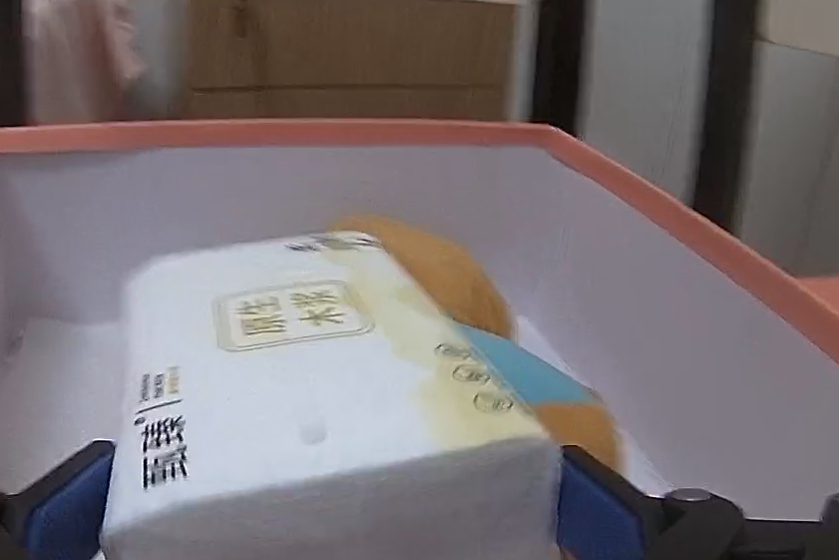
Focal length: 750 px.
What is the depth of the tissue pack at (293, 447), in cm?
12.8
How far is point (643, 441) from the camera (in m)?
0.311
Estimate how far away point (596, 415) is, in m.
0.229
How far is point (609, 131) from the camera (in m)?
1.190
